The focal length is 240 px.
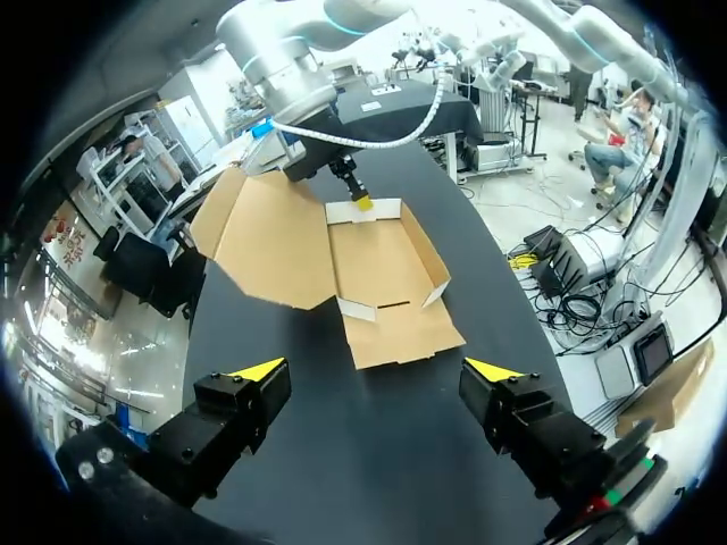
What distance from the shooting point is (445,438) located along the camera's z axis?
244 mm

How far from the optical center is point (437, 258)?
33.3 centimetres

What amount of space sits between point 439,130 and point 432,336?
1200 mm

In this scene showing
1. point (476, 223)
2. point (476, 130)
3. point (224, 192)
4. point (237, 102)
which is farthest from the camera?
point (237, 102)

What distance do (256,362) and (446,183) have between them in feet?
1.843

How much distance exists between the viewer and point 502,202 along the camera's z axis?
1.469 metres

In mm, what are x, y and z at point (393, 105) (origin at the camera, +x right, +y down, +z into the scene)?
(105, -953, 1039)

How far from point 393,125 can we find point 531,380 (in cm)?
125.6

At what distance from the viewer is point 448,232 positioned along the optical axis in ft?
1.420

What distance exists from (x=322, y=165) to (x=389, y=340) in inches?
10.33

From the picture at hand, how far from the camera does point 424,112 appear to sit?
98.0 centimetres

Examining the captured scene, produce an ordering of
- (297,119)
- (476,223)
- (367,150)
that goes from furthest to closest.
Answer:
1. (367,150)
2. (476,223)
3. (297,119)

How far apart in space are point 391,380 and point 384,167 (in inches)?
22.05

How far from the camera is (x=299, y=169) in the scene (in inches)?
12.54

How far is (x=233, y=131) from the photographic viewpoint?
3136 mm

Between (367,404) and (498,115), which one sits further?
(498,115)

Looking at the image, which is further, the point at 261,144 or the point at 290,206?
the point at 261,144

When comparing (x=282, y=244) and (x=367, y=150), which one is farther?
(x=367, y=150)

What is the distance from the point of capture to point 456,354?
0.306 m

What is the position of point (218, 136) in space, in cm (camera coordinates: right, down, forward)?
(-274.9, -254.6, 298.8)

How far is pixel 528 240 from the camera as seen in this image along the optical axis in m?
1.162

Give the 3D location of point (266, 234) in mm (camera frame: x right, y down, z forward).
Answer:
(-122, -52, 249)

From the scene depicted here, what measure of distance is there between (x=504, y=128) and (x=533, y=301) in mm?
1540
